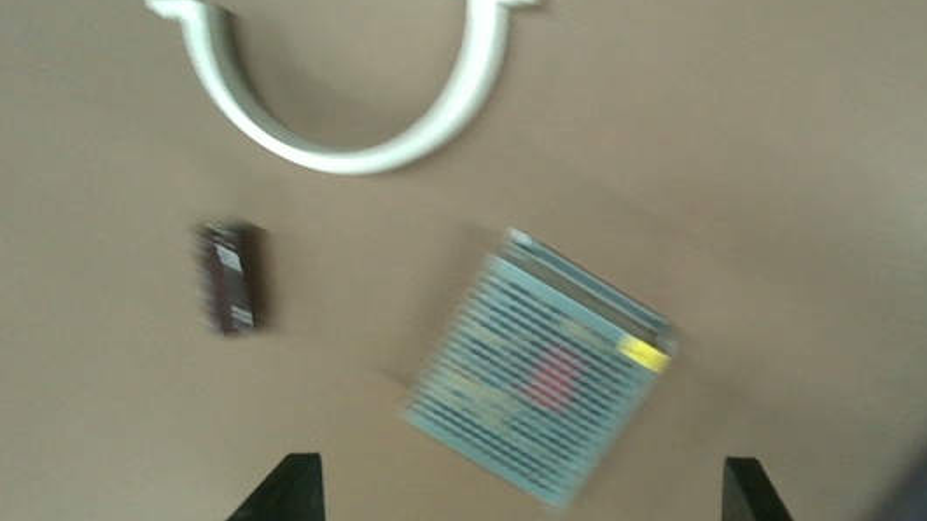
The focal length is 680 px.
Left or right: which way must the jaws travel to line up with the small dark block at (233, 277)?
left
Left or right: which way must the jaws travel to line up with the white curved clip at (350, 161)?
left
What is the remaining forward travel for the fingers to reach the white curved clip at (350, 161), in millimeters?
198 mm
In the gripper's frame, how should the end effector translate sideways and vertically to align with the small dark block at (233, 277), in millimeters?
177 mm left and 20 mm up
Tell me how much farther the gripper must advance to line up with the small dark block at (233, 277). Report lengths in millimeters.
217 mm
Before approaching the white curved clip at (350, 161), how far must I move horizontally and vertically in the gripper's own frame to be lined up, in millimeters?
102 mm left and 84 mm up
